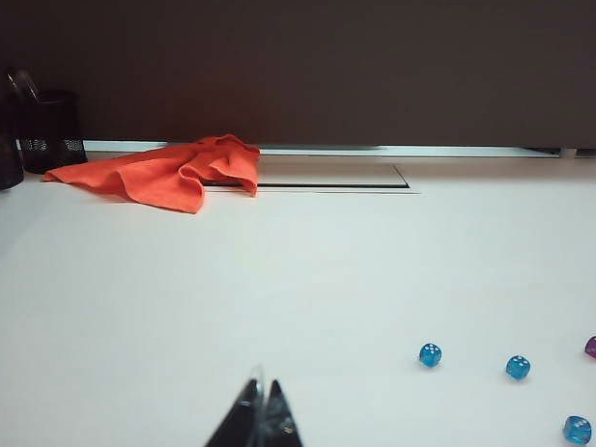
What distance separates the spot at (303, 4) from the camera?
61.1 cm

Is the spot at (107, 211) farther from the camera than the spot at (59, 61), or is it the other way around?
the spot at (59, 61)

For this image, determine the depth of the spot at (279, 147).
72.5 cm

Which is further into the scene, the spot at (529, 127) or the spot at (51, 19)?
the spot at (529, 127)

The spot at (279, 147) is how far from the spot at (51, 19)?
36.2 cm

